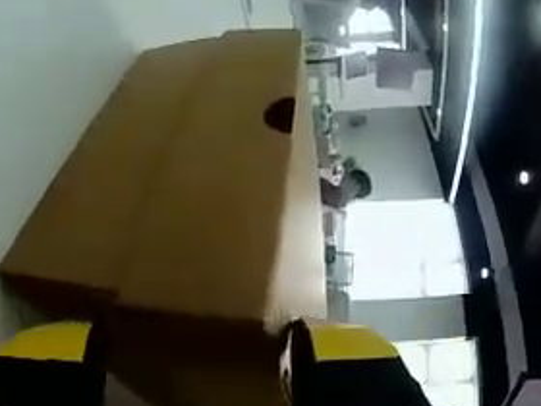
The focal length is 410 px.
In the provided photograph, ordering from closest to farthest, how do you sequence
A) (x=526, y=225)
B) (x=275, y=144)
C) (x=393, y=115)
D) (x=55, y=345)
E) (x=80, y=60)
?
(x=55, y=345) < (x=275, y=144) < (x=80, y=60) < (x=526, y=225) < (x=393, y=115)

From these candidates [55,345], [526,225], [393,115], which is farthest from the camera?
[393,115]

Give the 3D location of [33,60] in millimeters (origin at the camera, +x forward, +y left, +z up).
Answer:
(131, 90, 54)

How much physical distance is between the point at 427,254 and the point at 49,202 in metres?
5.549

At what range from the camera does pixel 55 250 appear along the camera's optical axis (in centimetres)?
12.0

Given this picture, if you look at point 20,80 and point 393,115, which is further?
point 393,115

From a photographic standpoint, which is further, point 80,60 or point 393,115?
point 393,115

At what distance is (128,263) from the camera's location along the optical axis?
0.371 ft

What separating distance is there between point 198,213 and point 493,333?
16.938 feet

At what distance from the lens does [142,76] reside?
0.631 feet

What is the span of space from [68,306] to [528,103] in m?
4.478

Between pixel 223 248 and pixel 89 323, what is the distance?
0.042 meters

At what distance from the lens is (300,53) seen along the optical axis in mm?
178

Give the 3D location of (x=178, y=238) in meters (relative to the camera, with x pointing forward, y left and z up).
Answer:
(0.117, 0.026, -0.011)

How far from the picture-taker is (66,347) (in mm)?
87

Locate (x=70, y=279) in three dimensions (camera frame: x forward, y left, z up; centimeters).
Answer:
(11.2, 5.9, -2.5)

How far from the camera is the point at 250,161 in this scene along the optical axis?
0.439 ft

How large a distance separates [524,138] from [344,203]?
2.225m

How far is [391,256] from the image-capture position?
17.121ft

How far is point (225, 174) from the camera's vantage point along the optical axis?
0.131 meters

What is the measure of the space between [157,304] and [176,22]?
0.766 ft

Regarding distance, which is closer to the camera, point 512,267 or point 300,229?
point 300,229

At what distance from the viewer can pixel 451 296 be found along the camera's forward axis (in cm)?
483.2
